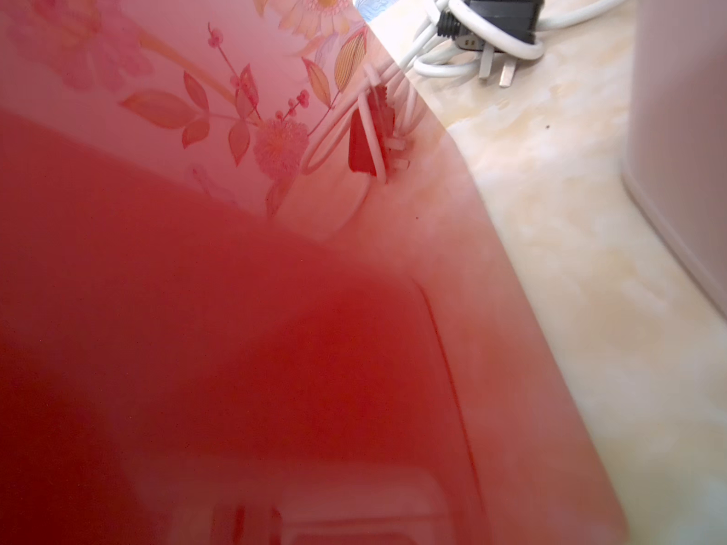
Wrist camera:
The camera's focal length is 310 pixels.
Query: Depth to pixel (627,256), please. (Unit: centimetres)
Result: 11.7 centimetres
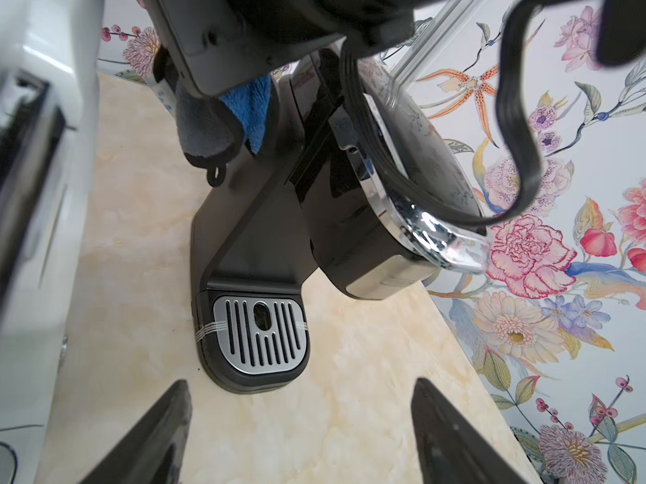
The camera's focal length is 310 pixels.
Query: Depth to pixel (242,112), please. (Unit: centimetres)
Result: 14.4 centimetres
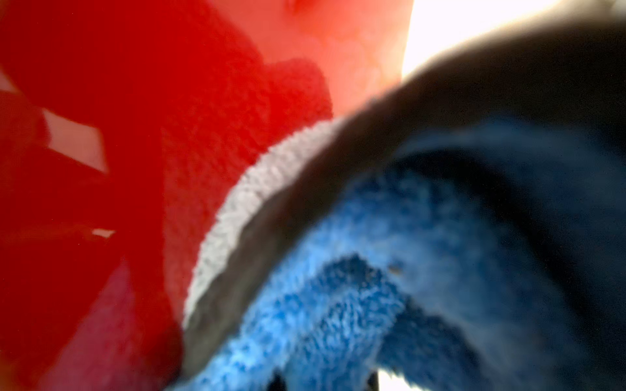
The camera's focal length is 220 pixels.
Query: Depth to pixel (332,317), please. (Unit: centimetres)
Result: 7.0 centimetres
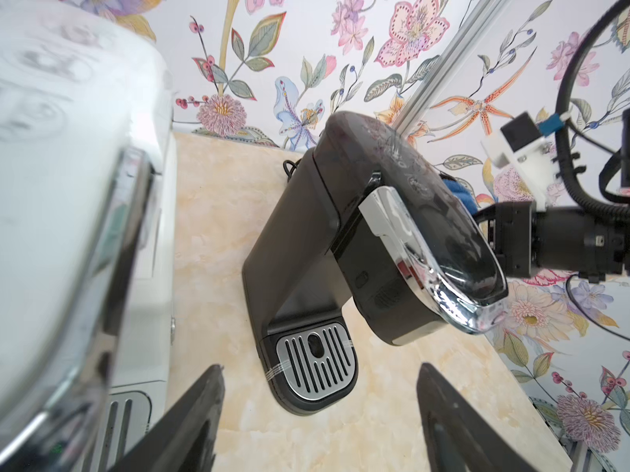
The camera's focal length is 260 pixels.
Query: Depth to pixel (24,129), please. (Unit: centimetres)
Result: 8.2 centimetres
